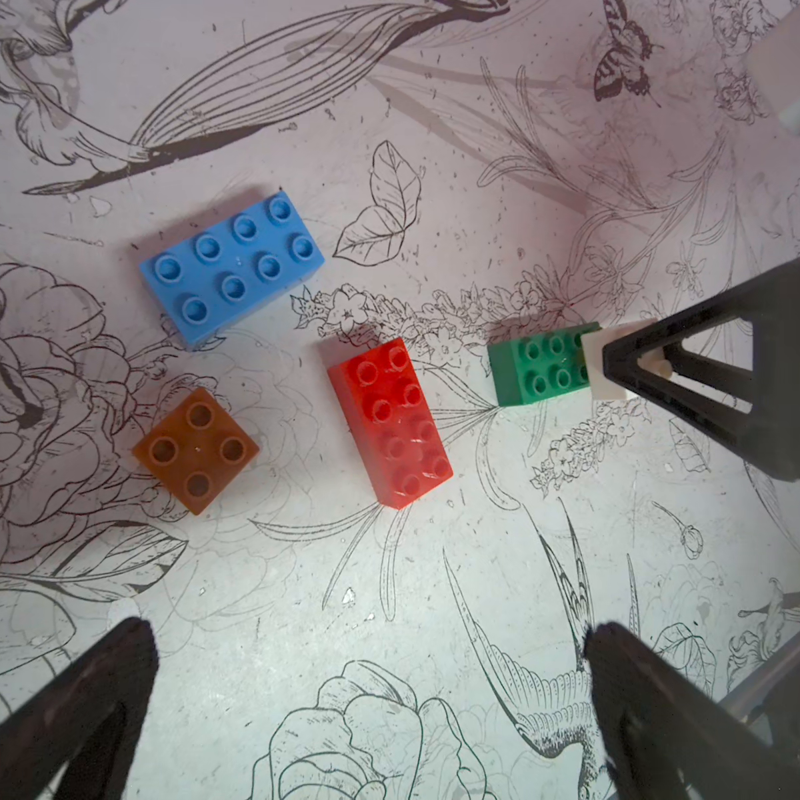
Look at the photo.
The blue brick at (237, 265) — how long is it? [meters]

I'd put the blue brick at (237, 265) at 0.063 m.

